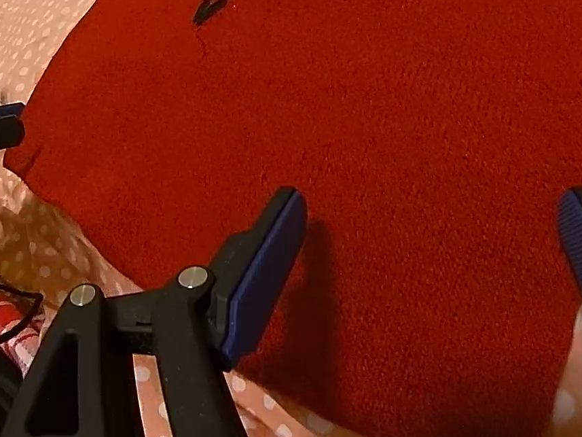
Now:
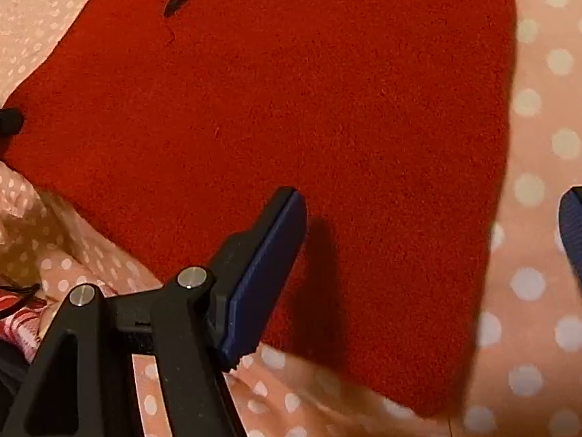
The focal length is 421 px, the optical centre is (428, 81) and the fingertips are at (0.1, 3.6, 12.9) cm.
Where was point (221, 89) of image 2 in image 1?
[259, 116]
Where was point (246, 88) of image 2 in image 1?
[288, 120]
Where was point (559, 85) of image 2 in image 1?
out of view
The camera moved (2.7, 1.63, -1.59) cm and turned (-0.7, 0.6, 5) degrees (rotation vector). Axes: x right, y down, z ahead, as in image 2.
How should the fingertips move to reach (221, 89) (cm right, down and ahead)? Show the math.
Match in image 1: (259, 116)
Lens distortion: too large to triangulate
Depth ≈ 16.8 cm
Right of the camera ≈ -9.0 cm
Down from the camera ≈ 0.3 cm
Offset = (right, down, depth) - fingertips = (-9.0, 0.3, 16.8) - (0.1, 3.6, 12.9) = (-9.1, -3.3, 3.9) cm
Between the fingers? no
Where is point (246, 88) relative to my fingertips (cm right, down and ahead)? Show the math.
Match in image 1: (288, 120)
Lens distortion: too large to triangulate
Depth ≈ 16.5 cm
Right of the camera ≈ -7.7 cm
Down from the camera ≈ 0.3 cm
Offset = (right, down, depth) - fingertips = (-7.7, 0.3, 16.5) - (0.1, 3.6, 12.9) = (-7.8, -3.3, 3.6) cm
Between the fingers? no
